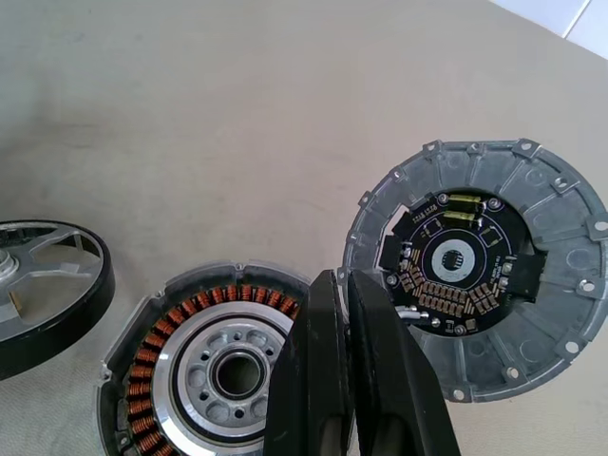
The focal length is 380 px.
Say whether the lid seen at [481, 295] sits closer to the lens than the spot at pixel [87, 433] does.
Yes.

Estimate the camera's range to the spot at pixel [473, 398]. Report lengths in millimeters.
The spot at pixel [473, 398] sits about 107 millimeters away.

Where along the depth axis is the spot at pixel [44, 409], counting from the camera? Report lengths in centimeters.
It's roughly 14.2 centimeters from the lens.

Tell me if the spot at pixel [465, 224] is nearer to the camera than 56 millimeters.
No.

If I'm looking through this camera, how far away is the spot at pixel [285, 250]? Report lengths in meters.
Somewhere near 0.212 meters.

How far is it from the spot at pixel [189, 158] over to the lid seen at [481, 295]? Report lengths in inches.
Best guess: 7.8 inches.

